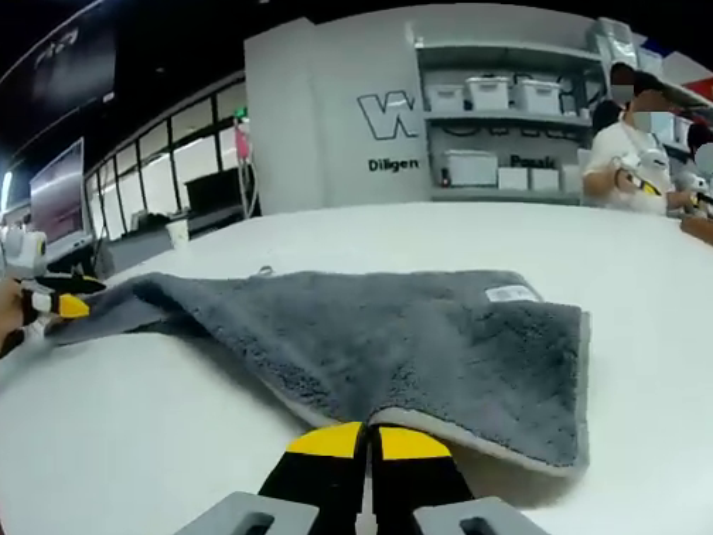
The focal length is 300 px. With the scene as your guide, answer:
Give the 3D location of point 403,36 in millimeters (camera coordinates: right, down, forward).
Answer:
(434, -2177, 2156)

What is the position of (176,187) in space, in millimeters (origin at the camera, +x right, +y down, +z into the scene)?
(-2785, -1286, 3924)

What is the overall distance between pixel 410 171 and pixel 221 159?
2.608 meters

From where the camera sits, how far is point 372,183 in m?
2.716

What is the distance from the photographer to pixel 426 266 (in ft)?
1.285

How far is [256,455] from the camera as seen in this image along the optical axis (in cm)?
13.5

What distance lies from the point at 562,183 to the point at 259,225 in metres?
2.228

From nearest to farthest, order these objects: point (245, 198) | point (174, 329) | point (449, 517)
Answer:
point (449, 517)
point (174, 329)
point (245, 198)

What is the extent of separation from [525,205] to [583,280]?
0.683 m

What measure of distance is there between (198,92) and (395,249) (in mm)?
4409

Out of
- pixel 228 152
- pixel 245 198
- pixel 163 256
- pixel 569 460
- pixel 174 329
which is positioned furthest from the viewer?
pixel 228 152

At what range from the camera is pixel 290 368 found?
184mm

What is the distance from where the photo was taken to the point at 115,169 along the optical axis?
13.689ft

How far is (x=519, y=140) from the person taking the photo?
86.33 inches

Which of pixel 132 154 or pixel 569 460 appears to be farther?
pixel 132 154

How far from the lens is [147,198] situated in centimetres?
418.1

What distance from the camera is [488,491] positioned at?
0.315 feet

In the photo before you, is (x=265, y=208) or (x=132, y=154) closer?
(x=265, y=208)

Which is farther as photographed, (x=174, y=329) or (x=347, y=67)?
(x=347, y=67)

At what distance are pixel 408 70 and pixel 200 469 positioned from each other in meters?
2.941

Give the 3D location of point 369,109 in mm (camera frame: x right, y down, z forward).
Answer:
(123, -1466, 2499)

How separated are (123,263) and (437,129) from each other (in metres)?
3.116

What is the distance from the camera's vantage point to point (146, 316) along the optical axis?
0.314 metres
